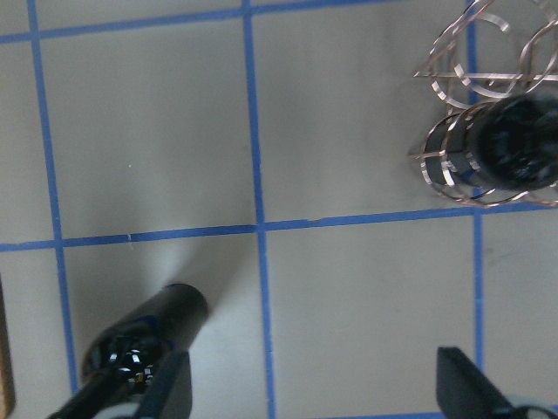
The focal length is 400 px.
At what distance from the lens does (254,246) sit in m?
0.468

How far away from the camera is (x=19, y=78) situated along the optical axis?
464mm

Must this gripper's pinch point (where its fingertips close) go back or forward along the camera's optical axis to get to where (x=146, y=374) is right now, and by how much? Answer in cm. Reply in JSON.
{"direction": "forward", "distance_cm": 15.2}

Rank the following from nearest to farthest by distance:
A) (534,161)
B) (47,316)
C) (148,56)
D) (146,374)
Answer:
1. (534,161)
2. (146,374)
3. (148,56)
4. (47,316)

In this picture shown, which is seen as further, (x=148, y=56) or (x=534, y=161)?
(x=148, y=56)

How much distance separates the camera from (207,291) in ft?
1.559

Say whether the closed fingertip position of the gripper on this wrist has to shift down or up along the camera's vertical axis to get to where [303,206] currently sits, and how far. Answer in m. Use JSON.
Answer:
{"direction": "up", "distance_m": 0.060}

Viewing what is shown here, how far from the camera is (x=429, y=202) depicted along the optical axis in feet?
1.492

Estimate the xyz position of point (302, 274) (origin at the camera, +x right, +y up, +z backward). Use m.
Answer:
(0.022, -0.079, -0.468)

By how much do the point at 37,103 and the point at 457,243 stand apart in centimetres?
50.9

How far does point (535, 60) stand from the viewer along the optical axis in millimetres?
437

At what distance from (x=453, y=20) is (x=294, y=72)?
0.182 meters

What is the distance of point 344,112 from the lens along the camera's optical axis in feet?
1.481

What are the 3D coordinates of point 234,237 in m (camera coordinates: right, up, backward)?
(-0.057, -0.036, -0.468)

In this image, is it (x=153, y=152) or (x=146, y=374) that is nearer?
(x=146, y=374)

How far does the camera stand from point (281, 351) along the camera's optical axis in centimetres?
47.6

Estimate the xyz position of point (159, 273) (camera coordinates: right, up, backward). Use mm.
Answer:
(-148, -79, -476)

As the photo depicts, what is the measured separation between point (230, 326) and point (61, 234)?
0.229 m

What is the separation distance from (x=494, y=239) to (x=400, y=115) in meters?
0.176

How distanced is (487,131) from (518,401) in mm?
356

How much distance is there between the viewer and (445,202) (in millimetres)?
454

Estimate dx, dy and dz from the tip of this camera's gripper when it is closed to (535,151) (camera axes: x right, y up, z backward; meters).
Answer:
(0.160, 0.098, -0.114)

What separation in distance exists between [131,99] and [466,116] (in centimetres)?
35.3

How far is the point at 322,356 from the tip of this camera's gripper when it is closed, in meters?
0.337

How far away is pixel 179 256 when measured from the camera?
473 mm

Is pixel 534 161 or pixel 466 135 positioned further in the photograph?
pixel 466 135

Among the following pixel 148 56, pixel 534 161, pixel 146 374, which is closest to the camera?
pixel 534 161
